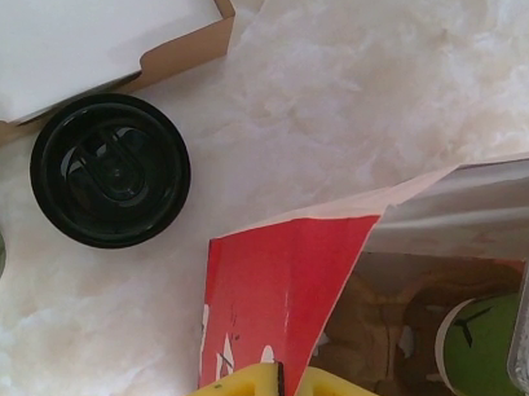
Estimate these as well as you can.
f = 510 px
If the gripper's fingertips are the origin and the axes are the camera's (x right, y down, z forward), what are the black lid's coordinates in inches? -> (-4.1, -2.5, 8.5)
